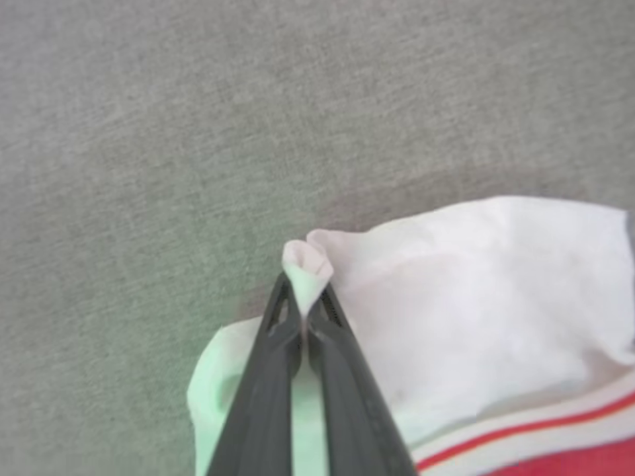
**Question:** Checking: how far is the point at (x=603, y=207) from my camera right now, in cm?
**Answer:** 9.8 centimetres

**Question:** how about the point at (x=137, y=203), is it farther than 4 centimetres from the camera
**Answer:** yes

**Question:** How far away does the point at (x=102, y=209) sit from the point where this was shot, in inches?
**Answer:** 4.3 inches

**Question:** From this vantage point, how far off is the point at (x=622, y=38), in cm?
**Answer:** 9.8 centimetres

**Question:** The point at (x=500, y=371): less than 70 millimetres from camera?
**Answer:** no

